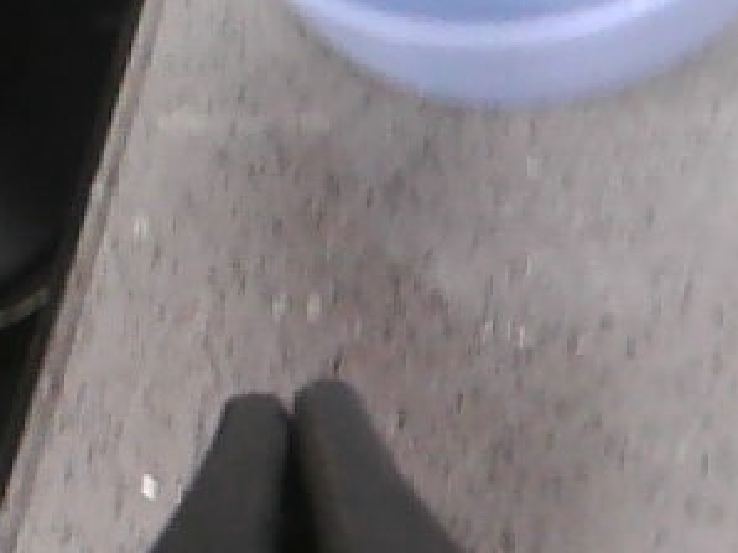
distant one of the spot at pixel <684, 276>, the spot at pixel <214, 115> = spot at pixel <214, 115>
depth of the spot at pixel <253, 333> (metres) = 0.309
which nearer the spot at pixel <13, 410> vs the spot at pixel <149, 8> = spot at pixel <13, 410>
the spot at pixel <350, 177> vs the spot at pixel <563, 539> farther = spot at pixel <350, 177>
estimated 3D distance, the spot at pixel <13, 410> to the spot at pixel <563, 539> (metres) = 0.138
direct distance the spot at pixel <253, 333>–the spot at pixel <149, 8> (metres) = 0.114
